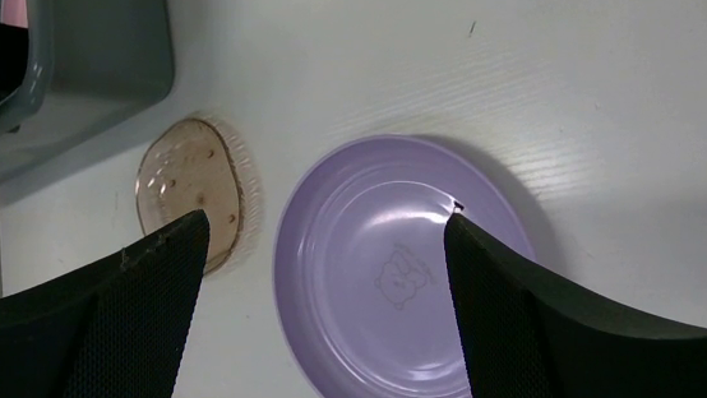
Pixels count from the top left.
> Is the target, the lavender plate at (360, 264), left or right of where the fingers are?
Right.
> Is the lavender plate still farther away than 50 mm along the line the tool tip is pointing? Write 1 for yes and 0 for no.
1
